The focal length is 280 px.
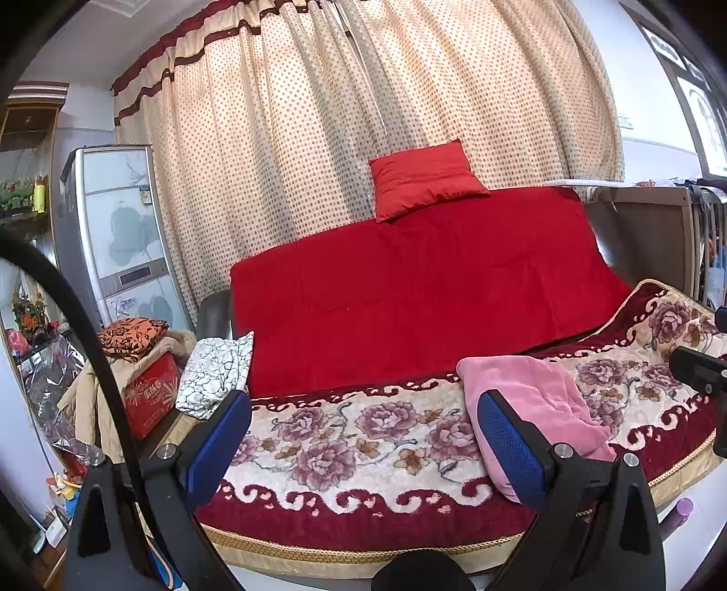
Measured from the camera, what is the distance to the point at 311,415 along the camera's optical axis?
673 millimetres

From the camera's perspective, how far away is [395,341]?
2.617 ft

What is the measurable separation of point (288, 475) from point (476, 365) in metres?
0.43

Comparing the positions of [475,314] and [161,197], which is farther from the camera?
[161,197]

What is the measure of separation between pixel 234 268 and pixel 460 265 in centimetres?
86.6

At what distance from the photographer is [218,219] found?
1.14 meters

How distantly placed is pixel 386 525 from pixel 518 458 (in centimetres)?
37.5

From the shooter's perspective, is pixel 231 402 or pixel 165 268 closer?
pixel 231 402

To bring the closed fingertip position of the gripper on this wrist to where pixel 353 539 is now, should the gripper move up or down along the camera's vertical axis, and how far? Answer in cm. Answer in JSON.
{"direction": "down", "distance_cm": 31.2}

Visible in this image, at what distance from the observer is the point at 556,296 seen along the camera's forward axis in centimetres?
67.7

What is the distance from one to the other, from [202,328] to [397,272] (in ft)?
3.12

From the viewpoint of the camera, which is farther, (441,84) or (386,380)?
(441,84)

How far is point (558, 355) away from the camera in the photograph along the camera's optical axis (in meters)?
0.58

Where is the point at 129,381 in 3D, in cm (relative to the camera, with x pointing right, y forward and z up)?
(-62.8, 53.8, -18.4)

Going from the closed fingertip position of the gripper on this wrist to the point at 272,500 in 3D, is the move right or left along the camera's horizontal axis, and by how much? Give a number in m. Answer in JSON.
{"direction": "left", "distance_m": 0.167}

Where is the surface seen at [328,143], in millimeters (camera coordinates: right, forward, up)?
(-142, 1015, 713)

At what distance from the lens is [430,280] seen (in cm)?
81.7

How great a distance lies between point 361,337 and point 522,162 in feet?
3.16

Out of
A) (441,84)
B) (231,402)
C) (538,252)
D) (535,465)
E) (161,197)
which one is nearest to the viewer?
(535,465)

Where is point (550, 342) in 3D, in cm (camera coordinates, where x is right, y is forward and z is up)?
(52.8, 64.9, -8.3)

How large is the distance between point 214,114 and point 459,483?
1.61 m

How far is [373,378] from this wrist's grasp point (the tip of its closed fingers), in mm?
665

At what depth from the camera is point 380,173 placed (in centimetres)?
101.4

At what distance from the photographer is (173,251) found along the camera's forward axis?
118.3cm

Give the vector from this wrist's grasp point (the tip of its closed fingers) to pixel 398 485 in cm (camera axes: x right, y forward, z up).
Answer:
(6.0, 26.5, -25.0)

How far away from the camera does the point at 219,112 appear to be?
94.0 cm

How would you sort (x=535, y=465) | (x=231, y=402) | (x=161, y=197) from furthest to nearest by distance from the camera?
(x=161, y=197) > (x=231, y=402) > (x=535, y=465)
